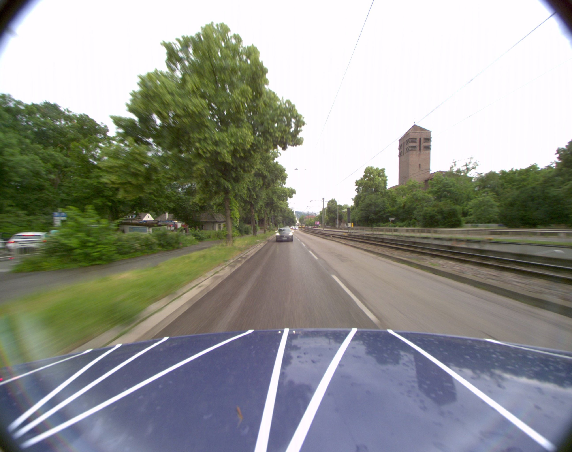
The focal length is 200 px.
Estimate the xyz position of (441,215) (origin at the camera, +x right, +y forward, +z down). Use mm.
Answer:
(25115, 32776, -2090)

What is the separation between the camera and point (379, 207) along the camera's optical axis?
159ft

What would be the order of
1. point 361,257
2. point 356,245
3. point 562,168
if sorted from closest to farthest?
1. point 361,257
2. point 356,245
3. point 562,168

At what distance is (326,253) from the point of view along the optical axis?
472 inches

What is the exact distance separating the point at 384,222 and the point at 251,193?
41.3 meters

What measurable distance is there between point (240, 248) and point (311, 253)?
4.36 m

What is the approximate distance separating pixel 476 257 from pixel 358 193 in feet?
160

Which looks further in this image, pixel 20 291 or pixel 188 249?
pixel 188 249

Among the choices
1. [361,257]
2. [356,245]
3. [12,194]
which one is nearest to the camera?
[361,257]

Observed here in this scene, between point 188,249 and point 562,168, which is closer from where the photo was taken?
point 188,249

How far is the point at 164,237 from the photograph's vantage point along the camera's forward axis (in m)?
12.7

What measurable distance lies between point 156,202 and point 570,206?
1828 inches

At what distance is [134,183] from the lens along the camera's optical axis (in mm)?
8830

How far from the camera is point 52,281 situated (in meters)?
5.92

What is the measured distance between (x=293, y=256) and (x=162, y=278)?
6.75 metres

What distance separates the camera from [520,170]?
45770 millimetres

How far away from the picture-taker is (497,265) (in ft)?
24.4

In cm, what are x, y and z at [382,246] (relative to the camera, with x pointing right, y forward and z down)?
(720, 1511, 135)

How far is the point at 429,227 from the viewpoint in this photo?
34.5 meters

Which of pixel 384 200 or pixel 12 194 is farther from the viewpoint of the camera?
pixel 384 200

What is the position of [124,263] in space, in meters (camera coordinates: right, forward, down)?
(-7.21, 8.89, 1.56)

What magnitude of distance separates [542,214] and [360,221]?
3562cm

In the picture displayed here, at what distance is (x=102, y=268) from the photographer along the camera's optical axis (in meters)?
7.79
